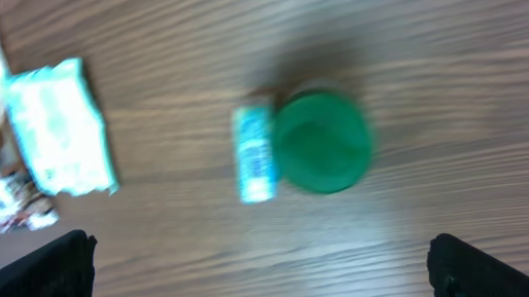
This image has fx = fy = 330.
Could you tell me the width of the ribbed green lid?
2.3 inches
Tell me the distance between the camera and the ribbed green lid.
8.0 inches
